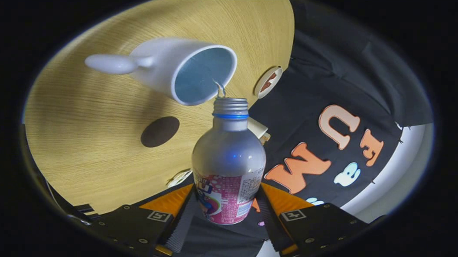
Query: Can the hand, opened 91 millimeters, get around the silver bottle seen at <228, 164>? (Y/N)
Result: Y
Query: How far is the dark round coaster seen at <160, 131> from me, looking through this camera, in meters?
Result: 0.28 meters
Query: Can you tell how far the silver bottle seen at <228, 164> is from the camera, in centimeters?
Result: 10 centimeters
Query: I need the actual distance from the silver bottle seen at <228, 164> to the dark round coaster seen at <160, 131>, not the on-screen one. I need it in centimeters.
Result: 23 centimeters
